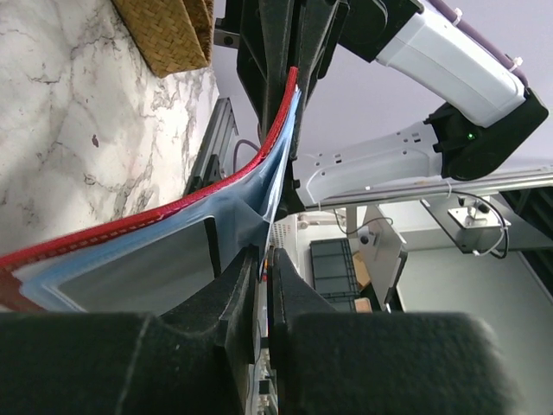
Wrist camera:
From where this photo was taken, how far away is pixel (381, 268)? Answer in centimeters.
~94.2 centimeters
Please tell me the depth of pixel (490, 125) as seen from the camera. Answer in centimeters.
~38.4 centimeters
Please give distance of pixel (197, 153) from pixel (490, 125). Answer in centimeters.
~38.9 centimeters
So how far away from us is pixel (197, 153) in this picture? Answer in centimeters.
~51.6 centimeters
